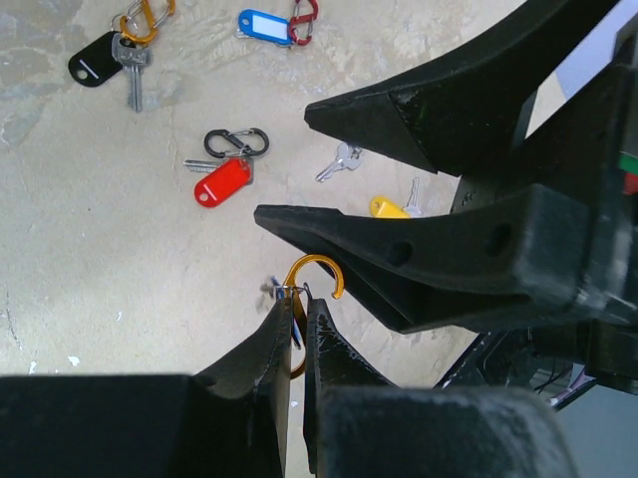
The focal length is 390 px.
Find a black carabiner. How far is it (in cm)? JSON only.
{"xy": [244, 149], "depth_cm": 30.2}
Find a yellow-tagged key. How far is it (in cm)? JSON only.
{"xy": [382, 208], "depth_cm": 36.9}
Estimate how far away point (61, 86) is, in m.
0.252
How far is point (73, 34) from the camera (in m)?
0.257
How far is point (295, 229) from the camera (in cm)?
15.0
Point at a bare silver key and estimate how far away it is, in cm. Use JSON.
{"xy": [134, 59], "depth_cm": 26.9}
